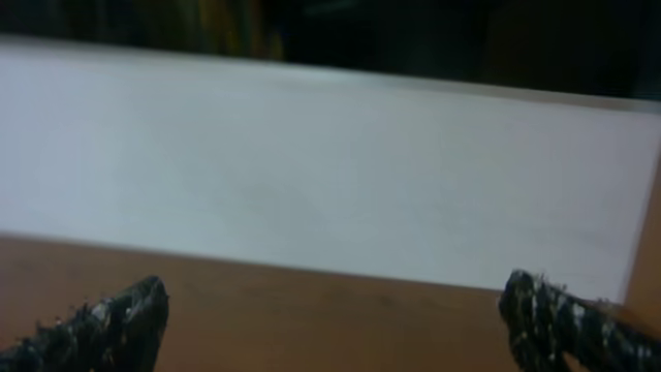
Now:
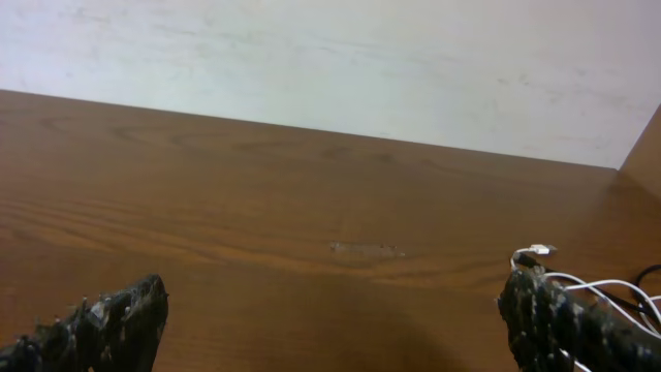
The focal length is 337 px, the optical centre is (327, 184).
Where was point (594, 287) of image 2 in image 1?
out of view
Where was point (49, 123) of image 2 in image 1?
[73, 263]
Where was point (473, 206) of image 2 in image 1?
[474, 344]
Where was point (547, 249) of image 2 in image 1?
out of view
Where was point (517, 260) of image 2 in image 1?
out of view
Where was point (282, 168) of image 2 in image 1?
[287, 308]
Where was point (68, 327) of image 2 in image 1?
on the gripper
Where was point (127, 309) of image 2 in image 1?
on the gripper
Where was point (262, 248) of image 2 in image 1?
out of view
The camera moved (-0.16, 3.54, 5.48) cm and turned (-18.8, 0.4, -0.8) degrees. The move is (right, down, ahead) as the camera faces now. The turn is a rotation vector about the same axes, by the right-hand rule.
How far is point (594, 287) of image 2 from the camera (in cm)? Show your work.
In image 1: out of view, so can't triangulate
Depth ≈ 34.4 cm
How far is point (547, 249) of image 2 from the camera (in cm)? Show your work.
In image 1: out of view, so can't triangulate
Depth ≈ 39.5 cm
